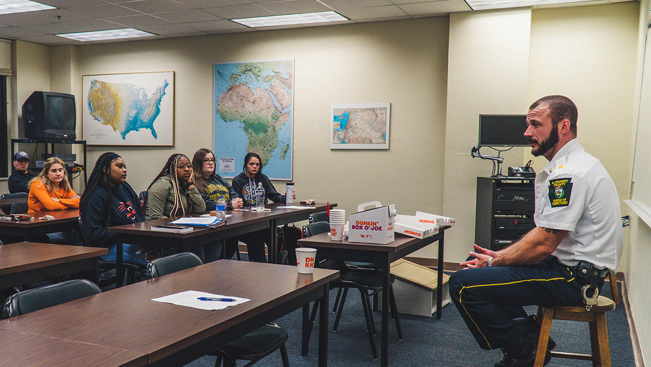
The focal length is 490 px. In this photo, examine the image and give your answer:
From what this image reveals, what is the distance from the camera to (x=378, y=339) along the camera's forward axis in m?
3.48

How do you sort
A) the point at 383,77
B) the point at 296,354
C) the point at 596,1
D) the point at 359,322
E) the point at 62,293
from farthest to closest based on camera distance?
the point at 383,77 → the point at 596,1 → the point at 359,322 → the point at 296,354 → the point at 62,293

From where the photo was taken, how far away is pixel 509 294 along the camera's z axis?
7.69ft

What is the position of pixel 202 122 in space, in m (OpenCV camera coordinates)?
(-1.72, -0.85, 6.88)

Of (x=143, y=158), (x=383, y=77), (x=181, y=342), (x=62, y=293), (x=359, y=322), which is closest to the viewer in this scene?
(x=181, y=342)

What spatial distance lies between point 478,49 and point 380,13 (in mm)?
1166

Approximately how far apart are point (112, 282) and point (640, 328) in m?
3.70

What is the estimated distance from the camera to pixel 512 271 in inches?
92.9

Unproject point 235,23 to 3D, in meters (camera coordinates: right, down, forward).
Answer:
(-1.12, -1.99, 6.17)

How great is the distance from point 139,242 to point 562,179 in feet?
8.49

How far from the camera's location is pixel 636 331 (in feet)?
10.9

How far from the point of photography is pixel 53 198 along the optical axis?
475 centimetres

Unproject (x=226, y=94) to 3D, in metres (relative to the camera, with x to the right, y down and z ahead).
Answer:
(-1.34, -1.20, 6.71)

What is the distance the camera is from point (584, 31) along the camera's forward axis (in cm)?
524

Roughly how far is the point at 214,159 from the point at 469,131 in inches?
109

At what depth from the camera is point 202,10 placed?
5.57 metres

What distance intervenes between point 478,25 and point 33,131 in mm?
6016

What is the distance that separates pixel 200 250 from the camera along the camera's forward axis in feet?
12.8

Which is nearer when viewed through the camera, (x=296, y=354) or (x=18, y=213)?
(x=296, y=354)

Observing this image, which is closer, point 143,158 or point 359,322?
point 359,322

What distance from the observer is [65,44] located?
7504mm

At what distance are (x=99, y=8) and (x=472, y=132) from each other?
4.40 meters

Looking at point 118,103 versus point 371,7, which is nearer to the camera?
point 371,7
